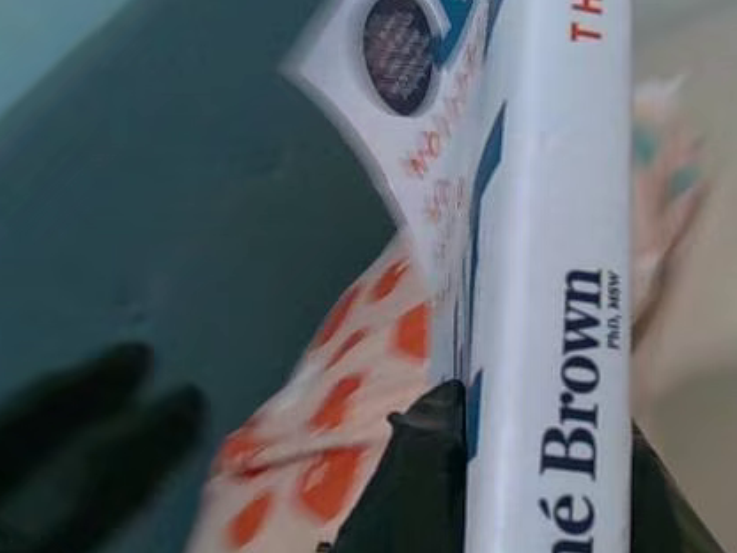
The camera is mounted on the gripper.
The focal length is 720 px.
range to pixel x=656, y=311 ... 0.562 meters
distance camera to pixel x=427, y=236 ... 0.193 meters
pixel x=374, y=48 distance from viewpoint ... 0.195 meters
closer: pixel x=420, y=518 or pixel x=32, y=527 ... pixel x=420, y=518
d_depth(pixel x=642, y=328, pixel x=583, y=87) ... 0.486 meters
